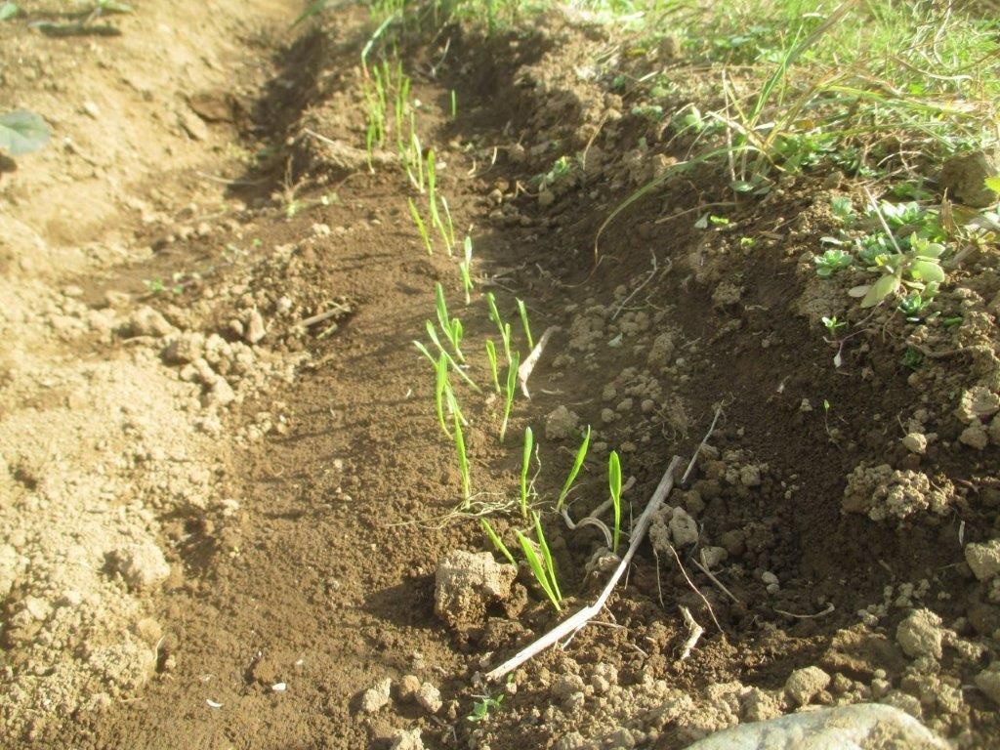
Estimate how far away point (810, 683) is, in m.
0.490
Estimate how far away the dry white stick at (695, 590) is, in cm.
58.2
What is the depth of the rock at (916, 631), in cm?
49.8
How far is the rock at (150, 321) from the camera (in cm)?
88.9
